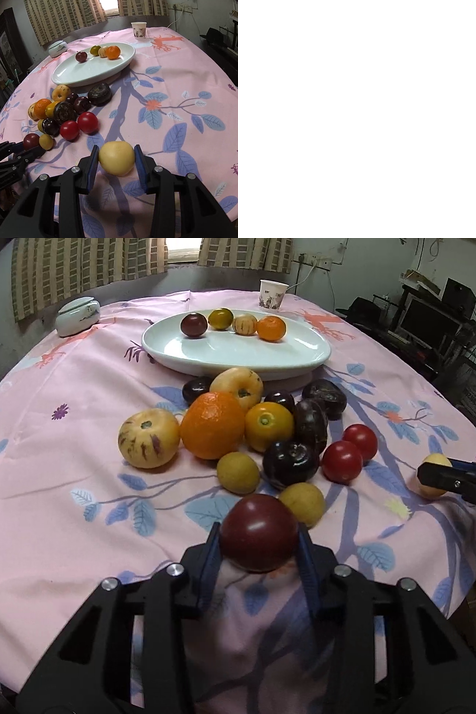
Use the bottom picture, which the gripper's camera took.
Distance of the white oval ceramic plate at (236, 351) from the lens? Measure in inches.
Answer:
10.5 in
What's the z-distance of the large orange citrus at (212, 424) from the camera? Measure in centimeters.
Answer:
13.5 cm
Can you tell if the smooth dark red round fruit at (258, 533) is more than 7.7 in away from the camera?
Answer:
nope
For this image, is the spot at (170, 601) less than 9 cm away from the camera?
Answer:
yep
